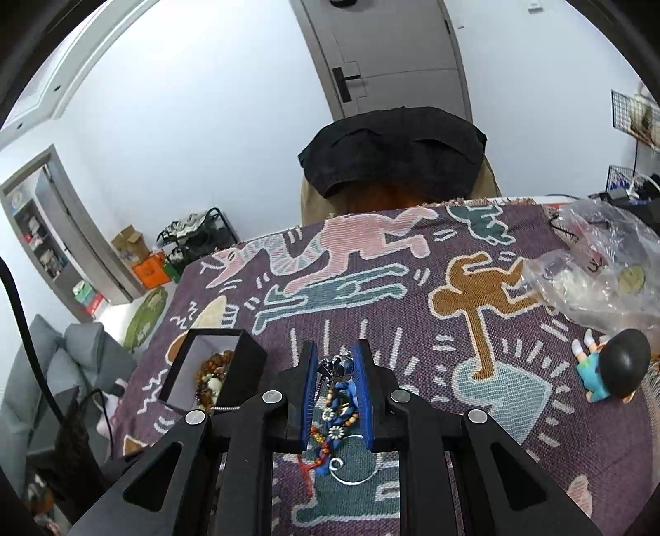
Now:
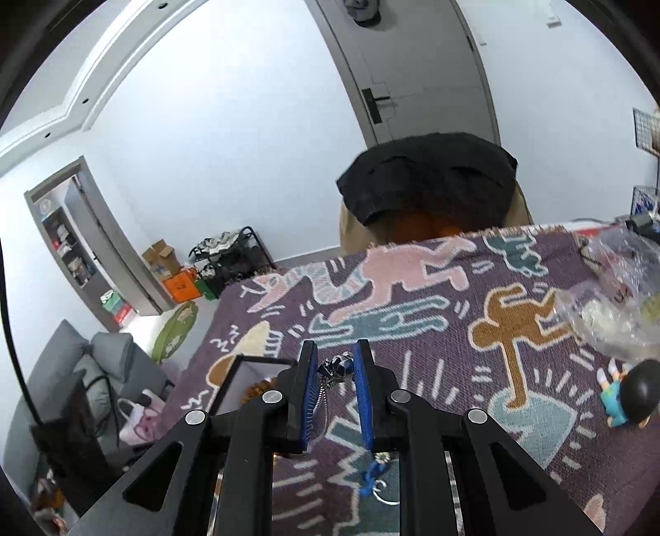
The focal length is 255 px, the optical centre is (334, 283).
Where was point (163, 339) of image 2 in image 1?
[135, 327]
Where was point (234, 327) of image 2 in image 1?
[193, 303]
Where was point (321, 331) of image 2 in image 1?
[275, 302]
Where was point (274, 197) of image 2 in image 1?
[240, 177]
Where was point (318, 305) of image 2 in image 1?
[274, 276]
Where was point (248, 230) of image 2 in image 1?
[215, 211]
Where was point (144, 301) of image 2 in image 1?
[115, 290]
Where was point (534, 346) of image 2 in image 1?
[501, 314]
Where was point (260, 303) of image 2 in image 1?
[218, 278]
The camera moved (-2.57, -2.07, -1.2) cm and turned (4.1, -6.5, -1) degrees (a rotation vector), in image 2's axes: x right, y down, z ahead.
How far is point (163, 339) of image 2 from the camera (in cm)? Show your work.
In image 1: (135, 327)
Lens distortion: too large to triangulate
Depth ≈ 202.5 cm
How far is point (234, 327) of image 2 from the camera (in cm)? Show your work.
In image 1: (193, 303)
Lens distortion: too large to triangulate
Depth ≈ 49.3 cm
